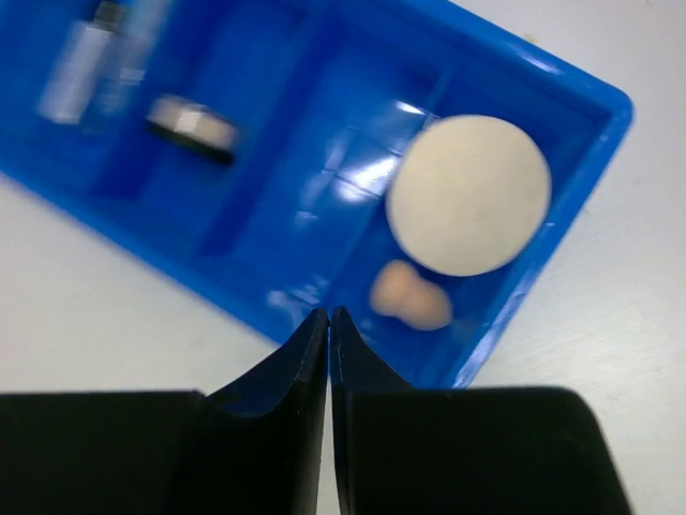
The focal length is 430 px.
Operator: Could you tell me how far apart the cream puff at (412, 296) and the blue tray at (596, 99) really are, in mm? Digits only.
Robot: 143
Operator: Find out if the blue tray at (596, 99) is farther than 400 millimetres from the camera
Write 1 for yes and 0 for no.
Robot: 0
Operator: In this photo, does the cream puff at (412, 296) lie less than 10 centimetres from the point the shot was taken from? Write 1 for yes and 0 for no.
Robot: 0
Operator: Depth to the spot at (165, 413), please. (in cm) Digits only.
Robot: 3.3
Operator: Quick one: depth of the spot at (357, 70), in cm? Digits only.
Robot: 28.4
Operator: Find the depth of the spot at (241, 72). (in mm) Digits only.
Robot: 297
